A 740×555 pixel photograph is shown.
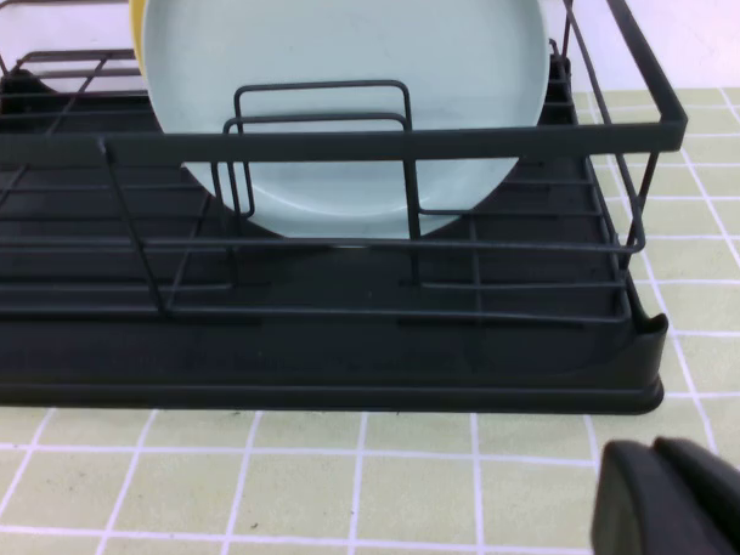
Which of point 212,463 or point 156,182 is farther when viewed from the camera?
point 156,182

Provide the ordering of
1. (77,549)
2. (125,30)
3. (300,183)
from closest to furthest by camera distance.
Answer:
(77,549), (300,183), (125,30)

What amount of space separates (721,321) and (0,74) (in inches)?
20.11

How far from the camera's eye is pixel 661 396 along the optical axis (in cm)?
31.4

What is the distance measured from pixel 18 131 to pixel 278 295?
0.830ft

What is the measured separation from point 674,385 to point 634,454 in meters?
0.235

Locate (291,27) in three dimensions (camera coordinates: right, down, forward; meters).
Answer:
(-0.036, -0.115, 0.342)

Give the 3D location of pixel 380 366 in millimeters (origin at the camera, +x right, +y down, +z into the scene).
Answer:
(5, 40, 326)

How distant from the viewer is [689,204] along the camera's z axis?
433 millimetres

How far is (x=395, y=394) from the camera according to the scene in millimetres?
316

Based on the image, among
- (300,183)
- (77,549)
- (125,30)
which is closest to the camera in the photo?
(77,549)

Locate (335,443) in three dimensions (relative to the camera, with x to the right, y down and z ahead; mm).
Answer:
(-14, 70, 308)

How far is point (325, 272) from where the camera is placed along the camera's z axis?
0.383 meters

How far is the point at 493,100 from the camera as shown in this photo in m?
0.363

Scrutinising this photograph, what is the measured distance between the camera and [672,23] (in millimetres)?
516

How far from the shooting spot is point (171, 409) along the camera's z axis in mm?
328

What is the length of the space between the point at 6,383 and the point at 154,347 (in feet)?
0.221

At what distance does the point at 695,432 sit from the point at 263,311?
0.196m

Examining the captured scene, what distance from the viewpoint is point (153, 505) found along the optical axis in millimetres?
288

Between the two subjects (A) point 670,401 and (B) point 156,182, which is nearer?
(A) point 670,401

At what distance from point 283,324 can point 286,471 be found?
0.078 meters

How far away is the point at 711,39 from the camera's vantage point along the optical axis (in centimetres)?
52.2
